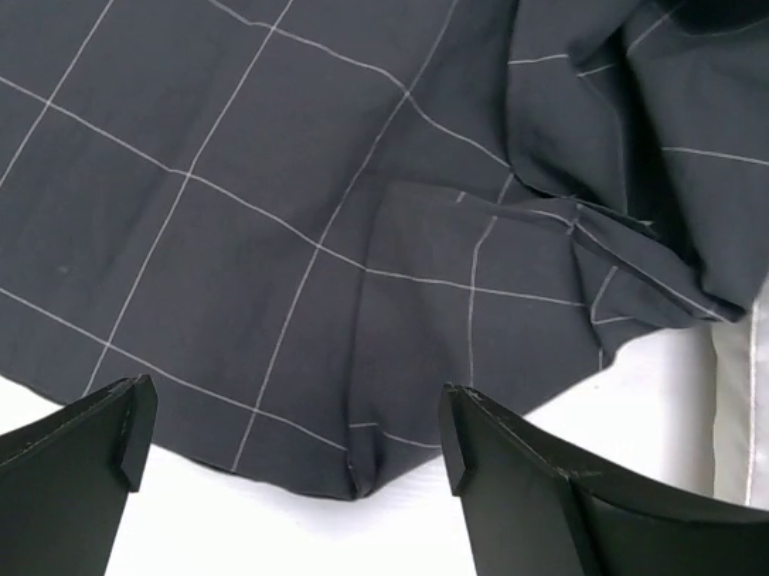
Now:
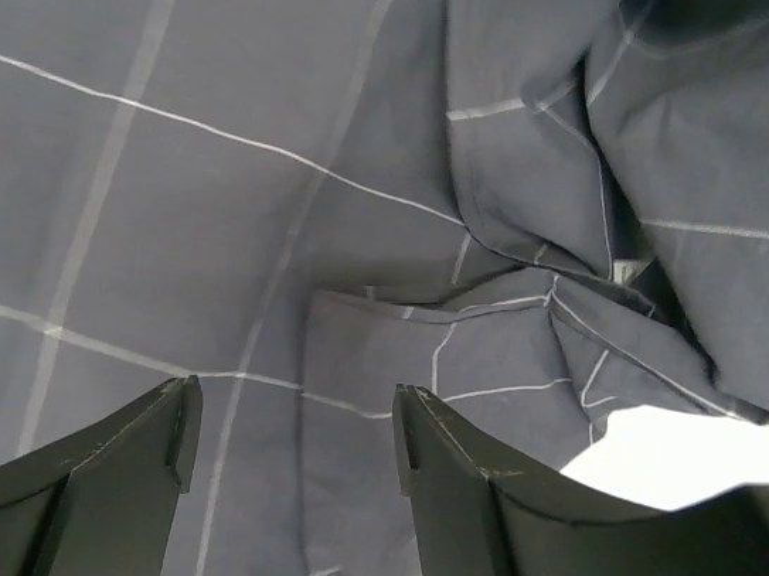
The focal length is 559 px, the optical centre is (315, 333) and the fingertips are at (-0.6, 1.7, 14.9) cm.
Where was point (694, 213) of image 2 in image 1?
[705, 142]
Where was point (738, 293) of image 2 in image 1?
[731, 204]
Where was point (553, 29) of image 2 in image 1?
[599, 5]
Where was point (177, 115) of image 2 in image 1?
[305, 39]
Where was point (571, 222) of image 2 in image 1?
[595, 160]
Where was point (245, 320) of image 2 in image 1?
[331, 199]
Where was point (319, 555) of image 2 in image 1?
[359, 409]
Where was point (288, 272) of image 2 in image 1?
[367, 170]
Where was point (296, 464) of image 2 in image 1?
[351, 331]
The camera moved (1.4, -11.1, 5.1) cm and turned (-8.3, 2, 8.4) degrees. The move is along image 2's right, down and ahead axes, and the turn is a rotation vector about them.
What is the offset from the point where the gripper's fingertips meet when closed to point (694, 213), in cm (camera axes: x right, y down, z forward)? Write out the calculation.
Same point in image 1: (705, 142)
Lens distortion: small
With the camera's turn undone = (705, 142) rotated by (8.3, -2, -8.4) degrees = (663, -6)
Parallax in y = -6 − 213 = -219 px
Pixels from centre = -6 − 333 = -339 px
Depth = (focal length × move down − pixels from centre × move ahead) ÷ parallax = (559 × (-11.1) − (-339) × 5.1) ÷ (-219) = (-6204.9 − (-1728.9)) ÷ (-219) = -4476 ÷ (-219) = 20.4 cm
Right of the camera ≈ 14.0 cm
Down from the camera ≈ -4.5 cm
Offset = (right, down, depth) − fingertips = (14.0, -4.5, 20.4) − (-0.6, 1.7, 14.9) = (14.6, -6.2, 5.5) cm
Is that point where the fingertips would close? no
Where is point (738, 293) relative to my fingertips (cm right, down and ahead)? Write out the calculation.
Same point in image 1: (731, 204)
Lens distortion: small
With the camera's turn undone = (731, 204) rotated by (8.3, -2, -8.4) degrees = (693, 59)
Parallax in y = 59 − 293 = -234 px
Pixels from centre = 59 − 333 = -274 px
Depth = (focal length × move down − pixels from centre × move ahead) ÷ parallax = (559 × (-11.1) − (-274) × 5.1) ÷ (-234) = (-6204.9 − (-1397.4)) ÷ (-234) = -4807.5 ÷ (-234) = 20.5 cm
Right of the camera ≈ 15.8 cm
Down from the camera ≈ -1.5 cm
Offset = (right, down, depth) − fingertips = (15.8, -1.5, 20.5) − (-0.6, 1.7, 14.9) = (16.4, -3.2, 5.6) cm
Is that point where the fingertips would close? no
